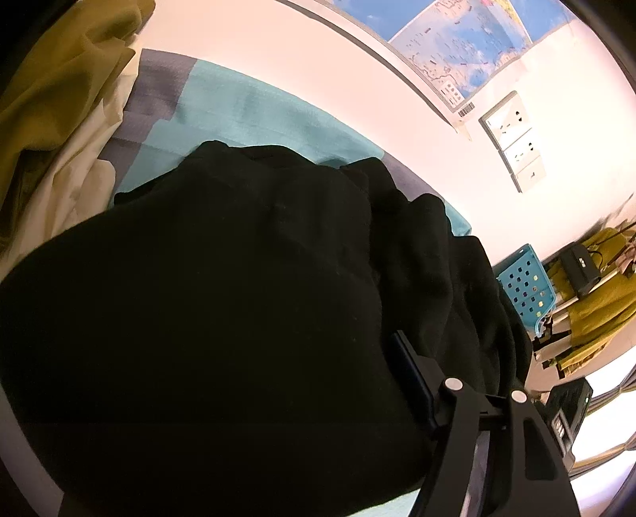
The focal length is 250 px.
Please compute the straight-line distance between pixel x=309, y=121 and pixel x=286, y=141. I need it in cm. ~3.4 centimetres
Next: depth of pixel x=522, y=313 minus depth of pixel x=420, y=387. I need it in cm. ~51.4 centimetres
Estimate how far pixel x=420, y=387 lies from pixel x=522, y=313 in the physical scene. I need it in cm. ~81.5 centimetres
